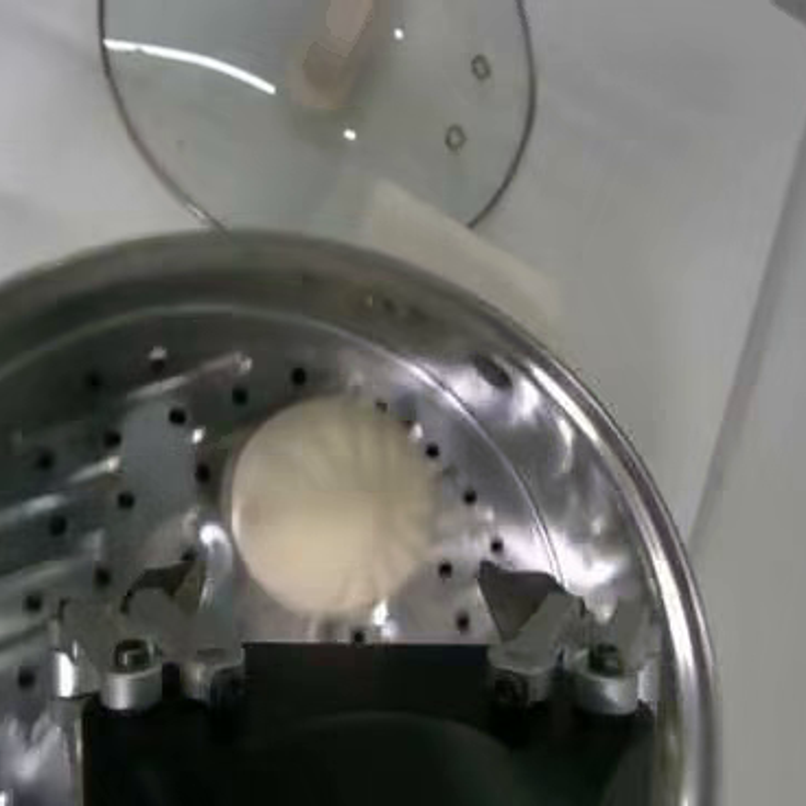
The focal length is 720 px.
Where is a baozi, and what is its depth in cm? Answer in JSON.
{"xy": [329, 509], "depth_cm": 23.5}
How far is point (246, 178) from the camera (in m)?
0.430
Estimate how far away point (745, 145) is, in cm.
52.6
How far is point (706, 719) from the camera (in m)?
0.224
